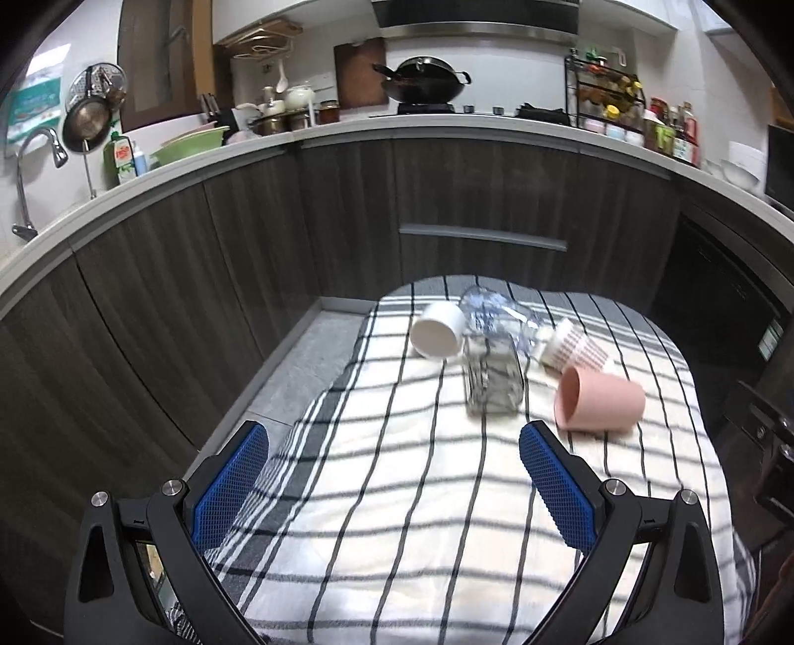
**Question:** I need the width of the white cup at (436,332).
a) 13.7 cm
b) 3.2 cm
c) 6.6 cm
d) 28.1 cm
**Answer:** c) 6.6 cm

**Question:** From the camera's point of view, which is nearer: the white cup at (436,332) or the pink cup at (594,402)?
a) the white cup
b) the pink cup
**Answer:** b) the pink cup

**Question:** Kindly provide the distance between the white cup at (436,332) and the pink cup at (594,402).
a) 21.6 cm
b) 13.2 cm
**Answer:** a) 21.6 cm

